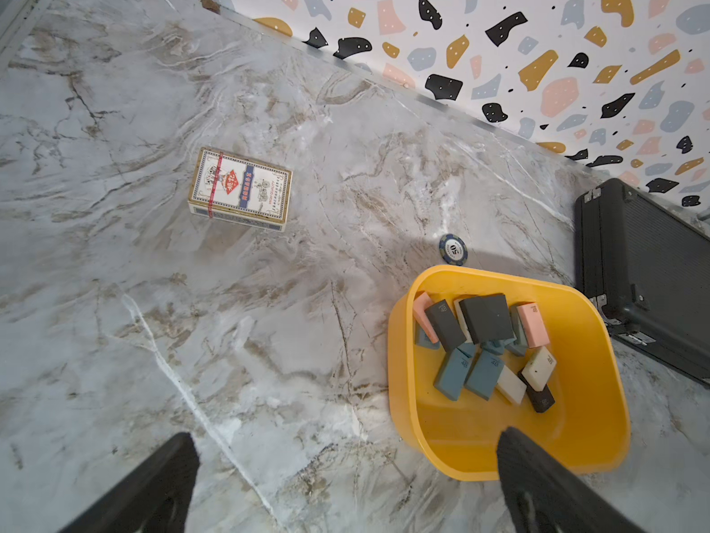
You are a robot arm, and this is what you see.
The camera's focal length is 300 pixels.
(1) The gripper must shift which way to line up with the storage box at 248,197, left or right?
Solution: left
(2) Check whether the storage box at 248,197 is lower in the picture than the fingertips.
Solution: no
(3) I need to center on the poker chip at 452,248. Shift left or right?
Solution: right
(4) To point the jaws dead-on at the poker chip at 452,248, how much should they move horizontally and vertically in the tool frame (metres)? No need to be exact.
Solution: right: 0.13 metres / down: 0.06 metres
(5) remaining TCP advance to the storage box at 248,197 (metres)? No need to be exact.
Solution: ~0.23 metres
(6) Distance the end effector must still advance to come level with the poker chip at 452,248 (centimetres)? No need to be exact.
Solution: ~28 centimetres
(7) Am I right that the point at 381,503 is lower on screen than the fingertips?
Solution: yes
